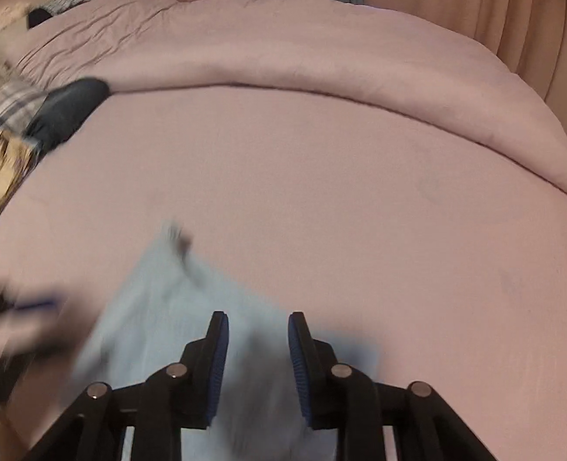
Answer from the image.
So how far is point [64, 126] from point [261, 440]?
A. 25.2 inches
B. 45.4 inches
A.
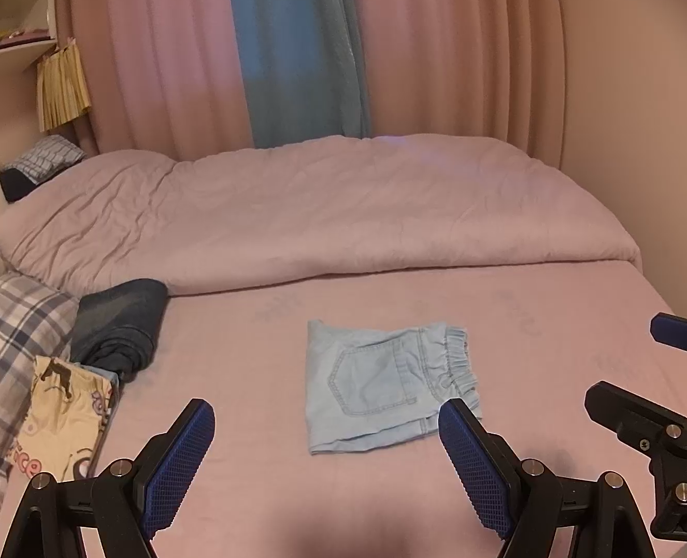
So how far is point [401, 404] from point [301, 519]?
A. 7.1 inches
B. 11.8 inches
A.
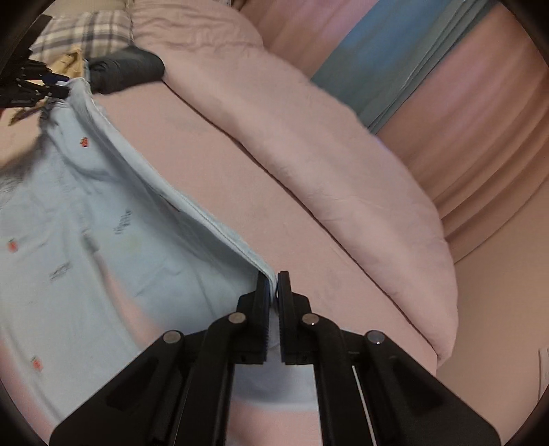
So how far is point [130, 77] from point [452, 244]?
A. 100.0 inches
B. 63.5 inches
B.
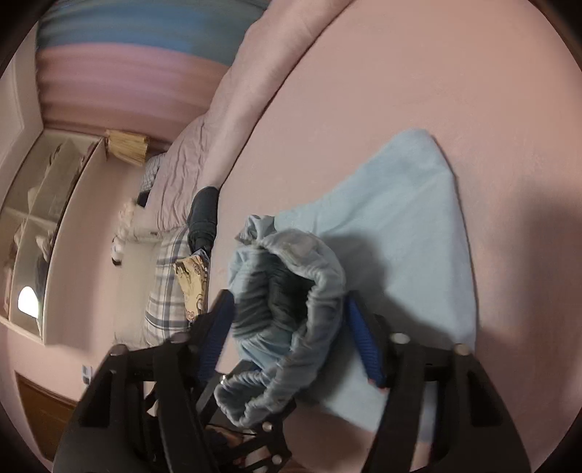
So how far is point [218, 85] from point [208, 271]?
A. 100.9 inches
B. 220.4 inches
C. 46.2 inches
C.
